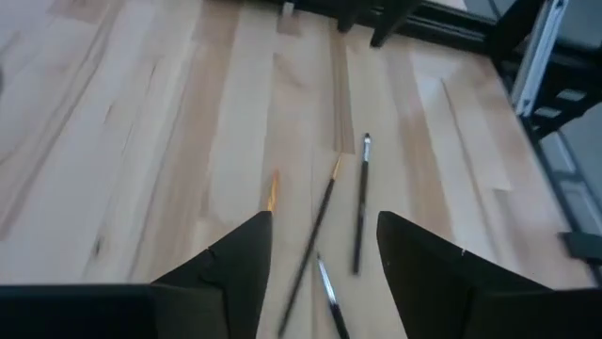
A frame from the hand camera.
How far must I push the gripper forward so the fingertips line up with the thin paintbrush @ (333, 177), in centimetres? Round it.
approximately 16cm
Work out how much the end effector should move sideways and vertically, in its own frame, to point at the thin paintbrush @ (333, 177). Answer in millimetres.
right 16mm, down 41mm
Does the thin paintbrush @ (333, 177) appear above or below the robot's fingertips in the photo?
above
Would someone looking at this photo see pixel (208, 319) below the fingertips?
yes
